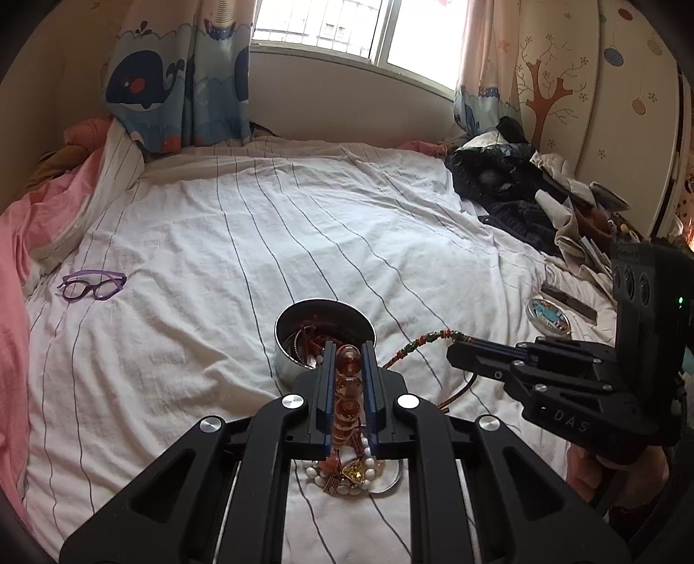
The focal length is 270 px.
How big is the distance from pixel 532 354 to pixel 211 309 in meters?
0.314

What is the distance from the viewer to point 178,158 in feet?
2.031

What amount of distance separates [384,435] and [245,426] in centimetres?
4.4

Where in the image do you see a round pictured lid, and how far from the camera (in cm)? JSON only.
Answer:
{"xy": [548, 315], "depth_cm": 37.2}

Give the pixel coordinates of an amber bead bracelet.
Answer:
[347,382]

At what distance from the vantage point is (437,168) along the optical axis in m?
0.991

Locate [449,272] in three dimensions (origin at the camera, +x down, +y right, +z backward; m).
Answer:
(-0.017, 0.176, -0.428)

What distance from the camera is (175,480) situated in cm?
4.6

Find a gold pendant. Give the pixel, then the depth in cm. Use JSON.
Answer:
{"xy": [351, 475], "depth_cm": 17.0}

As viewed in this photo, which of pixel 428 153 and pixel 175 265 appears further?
pixel 428 153

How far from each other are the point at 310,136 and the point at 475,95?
83.5 centimetres

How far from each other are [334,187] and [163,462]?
0.737 m

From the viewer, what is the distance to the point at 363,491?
0.170m

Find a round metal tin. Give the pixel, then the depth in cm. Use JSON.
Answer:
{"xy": [286, 369], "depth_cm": 23.2}

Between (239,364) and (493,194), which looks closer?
(239,364)

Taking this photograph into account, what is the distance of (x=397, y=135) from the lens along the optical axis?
45.45 inches

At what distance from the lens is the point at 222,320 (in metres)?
0.271

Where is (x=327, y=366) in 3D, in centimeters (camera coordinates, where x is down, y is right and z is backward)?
(3.3, -0.7, -10.2)

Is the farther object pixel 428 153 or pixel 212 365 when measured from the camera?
pixel 428 153

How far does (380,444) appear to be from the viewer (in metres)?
0.067

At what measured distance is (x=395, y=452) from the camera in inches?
2.62
